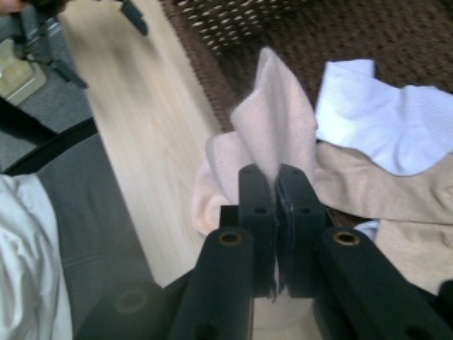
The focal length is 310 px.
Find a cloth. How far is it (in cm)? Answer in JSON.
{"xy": [409, 123], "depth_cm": 28.6}
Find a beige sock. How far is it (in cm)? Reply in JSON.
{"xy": [448, 196], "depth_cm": 25.4}
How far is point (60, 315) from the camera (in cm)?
41.1
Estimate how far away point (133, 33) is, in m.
0.402
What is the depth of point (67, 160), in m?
0.489
